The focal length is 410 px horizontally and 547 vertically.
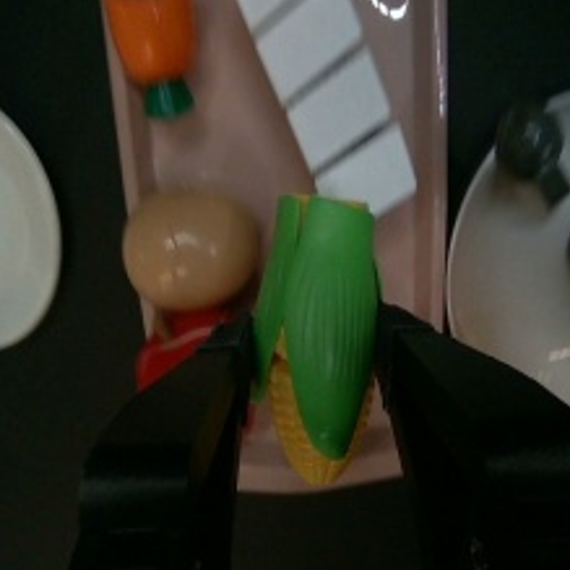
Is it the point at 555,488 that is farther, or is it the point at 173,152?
the point at 173,152

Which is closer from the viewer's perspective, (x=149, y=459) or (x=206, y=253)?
(x=149, y=459)

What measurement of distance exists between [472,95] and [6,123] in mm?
233

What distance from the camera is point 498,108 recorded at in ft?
0.653

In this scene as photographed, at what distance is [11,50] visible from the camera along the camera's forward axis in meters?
0.210

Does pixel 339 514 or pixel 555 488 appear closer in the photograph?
pixel 555 488

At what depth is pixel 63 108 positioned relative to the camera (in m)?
0.214

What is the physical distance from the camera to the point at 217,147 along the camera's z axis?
0.692ft

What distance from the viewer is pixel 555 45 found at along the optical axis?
191 mm

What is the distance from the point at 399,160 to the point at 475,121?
0.050 m

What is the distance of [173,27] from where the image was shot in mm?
175

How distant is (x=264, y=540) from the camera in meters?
0.262

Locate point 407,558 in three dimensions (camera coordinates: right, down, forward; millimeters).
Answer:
(78, 130, 259)

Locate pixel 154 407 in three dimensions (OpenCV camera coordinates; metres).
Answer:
(-0.027, 0.019, 0.087)

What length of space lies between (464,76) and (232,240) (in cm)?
12.8

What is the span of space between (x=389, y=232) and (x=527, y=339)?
3.46 inches

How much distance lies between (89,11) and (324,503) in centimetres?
24.4

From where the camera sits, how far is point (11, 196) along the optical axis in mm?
217

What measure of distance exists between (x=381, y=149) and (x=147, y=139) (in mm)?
117

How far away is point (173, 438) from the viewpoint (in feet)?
0.250

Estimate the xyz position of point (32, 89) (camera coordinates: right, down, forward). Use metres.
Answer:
(-0.132, -0.077, 0.213)
